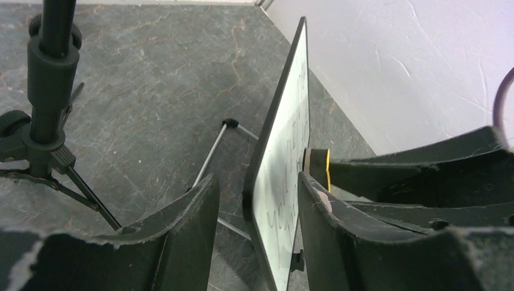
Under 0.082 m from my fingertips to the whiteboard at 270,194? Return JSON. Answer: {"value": true}
